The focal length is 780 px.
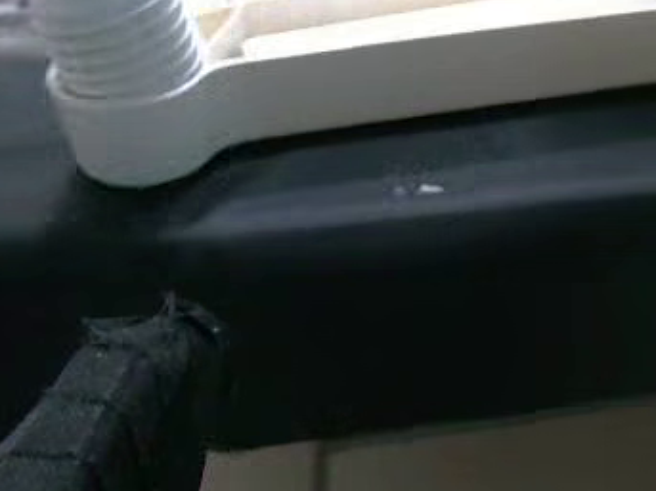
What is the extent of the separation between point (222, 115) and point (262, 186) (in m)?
0.03

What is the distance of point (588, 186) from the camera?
0.23m

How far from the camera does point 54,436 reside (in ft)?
0.24

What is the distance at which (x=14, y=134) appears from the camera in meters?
0.28

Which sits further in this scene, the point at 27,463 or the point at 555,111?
the point at 555,111

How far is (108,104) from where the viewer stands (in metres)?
0.23

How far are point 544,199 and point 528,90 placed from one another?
5.4 centimetres

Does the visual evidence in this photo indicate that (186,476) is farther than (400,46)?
No

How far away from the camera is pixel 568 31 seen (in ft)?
0.82

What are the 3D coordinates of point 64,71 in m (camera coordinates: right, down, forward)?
(-0.074, -0.049, 0.233)

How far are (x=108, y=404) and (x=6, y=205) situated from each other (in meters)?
0.19

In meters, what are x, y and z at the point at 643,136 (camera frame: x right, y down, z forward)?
(0.103, -0.035, 0.246)

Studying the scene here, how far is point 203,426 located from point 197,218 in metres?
0.14

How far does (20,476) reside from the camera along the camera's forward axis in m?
0.07

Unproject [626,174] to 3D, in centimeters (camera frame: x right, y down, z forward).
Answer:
(9.1, -2.1, 23.0)

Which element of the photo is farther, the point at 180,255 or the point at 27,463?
the point at 180,255

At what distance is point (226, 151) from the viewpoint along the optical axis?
10.25 inches

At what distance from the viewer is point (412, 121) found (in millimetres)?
265

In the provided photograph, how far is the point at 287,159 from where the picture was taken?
254 mm

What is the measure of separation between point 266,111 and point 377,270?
0.207 ft

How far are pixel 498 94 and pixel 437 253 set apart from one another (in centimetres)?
6.8
